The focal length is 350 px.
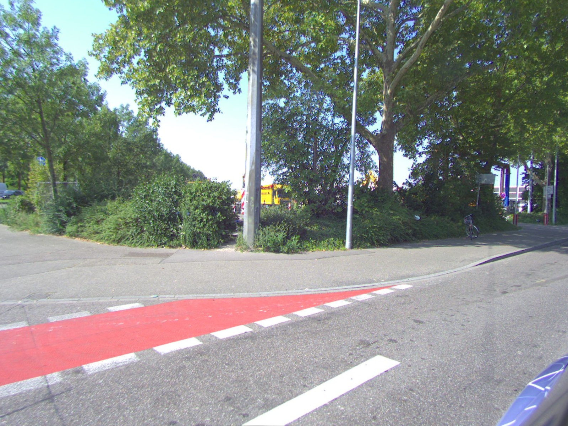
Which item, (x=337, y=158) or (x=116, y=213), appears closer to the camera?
(x=116, y=213)

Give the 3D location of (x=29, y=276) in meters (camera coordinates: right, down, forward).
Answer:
(-5.03, 1.20, 6.61)

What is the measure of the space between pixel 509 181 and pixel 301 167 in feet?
115

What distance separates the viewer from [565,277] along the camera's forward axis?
27.9 feet

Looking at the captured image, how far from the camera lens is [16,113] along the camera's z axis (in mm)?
11469

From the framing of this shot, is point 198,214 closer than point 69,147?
Yes

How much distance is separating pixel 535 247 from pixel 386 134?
7.25 meters

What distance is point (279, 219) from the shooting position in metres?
10.9

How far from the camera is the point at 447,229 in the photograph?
16641 millimetres

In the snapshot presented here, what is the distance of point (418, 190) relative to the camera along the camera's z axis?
1828cm

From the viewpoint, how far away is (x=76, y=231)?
1180cm

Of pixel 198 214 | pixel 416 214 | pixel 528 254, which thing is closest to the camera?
pixel 198 214

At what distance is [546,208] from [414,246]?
33567mm

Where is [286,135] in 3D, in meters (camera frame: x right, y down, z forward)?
(0.08, -2.53, 11.96)

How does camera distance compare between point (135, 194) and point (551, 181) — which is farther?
point (551, 181)

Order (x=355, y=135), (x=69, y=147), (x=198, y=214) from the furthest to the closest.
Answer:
(x=69, y=147), (x=355, y=135), (x=198, y=214)

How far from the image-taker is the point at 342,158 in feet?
42.2

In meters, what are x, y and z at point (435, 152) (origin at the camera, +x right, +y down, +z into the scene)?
(9.41, -3.65, 22.75)

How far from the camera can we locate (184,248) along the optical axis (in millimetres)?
10026

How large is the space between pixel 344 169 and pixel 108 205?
879 centimetres

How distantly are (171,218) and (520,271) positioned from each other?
9.44 meters

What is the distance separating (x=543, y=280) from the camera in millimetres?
8002

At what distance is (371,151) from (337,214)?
267 centimetres
